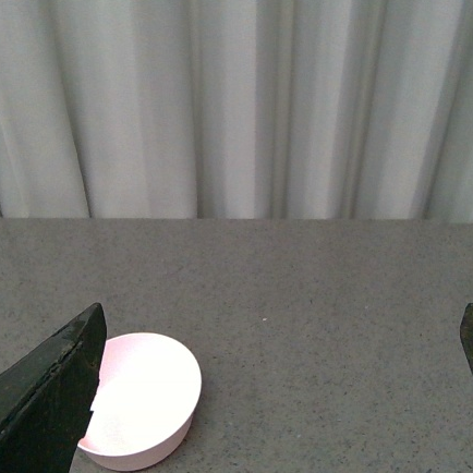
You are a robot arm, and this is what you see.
sideways move to the bowl at (143, 399) - left by 3.9 inches
forward reach from the jaw tips to the bowl at (143, 399) - 7.6 inches
Image vertical correction to aim the jaws at the bowl at (143, 399) - down
